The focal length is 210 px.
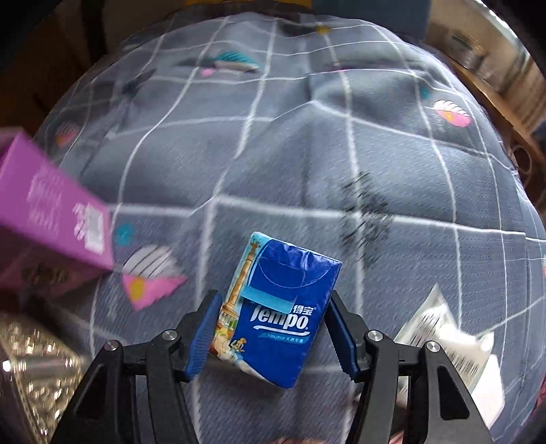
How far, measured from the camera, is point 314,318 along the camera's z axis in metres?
0.094

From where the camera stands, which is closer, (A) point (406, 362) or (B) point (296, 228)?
(A) point (406, 362)

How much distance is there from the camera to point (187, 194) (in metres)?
0.150

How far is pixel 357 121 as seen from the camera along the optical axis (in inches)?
6.65

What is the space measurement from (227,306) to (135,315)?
0.080 m

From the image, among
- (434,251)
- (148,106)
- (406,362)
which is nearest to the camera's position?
(406,362)

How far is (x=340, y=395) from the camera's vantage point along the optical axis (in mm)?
105

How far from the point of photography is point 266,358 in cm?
9.0

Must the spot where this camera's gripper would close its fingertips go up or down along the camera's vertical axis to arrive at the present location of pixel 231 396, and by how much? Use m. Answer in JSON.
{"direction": "down", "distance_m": 0.065}

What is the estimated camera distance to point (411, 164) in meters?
0.156

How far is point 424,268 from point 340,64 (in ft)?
0.919

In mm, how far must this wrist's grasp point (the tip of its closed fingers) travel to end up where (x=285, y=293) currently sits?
35

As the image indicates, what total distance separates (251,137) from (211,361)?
0.569 feet

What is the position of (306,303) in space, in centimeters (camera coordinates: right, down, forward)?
(1.7, 3.1, 9.6)

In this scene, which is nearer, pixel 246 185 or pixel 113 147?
pixel 246 185

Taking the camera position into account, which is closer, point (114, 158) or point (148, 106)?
point (114, 158)

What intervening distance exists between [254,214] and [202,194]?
45 millimetres

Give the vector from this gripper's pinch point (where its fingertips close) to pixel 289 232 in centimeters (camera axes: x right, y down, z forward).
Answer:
(1.1, -4.1, 1.0)

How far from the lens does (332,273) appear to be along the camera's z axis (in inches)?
3.92

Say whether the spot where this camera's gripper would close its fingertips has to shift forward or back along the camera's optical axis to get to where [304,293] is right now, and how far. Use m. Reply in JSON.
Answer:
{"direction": "back", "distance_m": 0.033}

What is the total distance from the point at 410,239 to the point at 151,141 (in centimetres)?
24.8

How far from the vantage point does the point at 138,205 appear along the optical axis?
14.8 centimetres

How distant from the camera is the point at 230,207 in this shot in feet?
0.435

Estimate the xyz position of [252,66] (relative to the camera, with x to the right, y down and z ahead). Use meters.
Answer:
(-0.028, -0.254, 0.232)

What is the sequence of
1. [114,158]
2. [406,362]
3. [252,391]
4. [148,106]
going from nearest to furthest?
[406,362] → [252,391] → [114,158] → [148,106]

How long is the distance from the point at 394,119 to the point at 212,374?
0.282 m

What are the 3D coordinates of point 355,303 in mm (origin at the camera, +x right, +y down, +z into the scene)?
(55, 42, 124)
